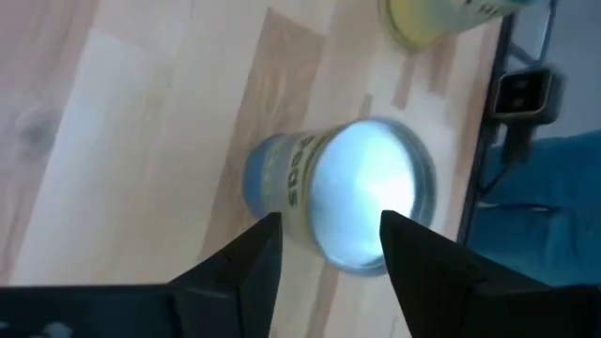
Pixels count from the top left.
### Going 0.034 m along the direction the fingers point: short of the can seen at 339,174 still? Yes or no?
No

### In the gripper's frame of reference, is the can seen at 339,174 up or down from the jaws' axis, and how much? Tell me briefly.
I'd say 0.012 m up.

